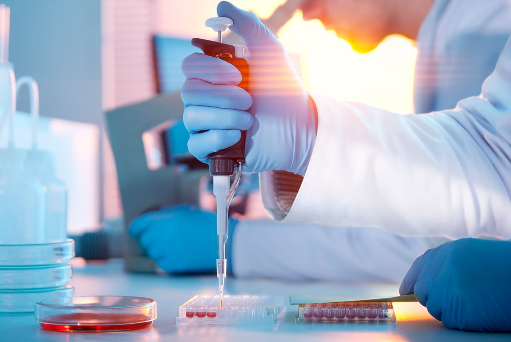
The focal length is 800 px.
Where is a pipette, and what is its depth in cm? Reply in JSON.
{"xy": [230, 153], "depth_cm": 63.5}
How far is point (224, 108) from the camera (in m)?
0.64
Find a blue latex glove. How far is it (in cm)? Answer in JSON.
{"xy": [181, 239], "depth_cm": 101.1}
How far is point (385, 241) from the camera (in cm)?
94.7
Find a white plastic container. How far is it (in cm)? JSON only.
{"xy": [53, 194], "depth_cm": 80.7}
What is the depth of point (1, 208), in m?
0.70
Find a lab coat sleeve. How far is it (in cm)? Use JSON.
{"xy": [323, 252], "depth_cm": 95.2}
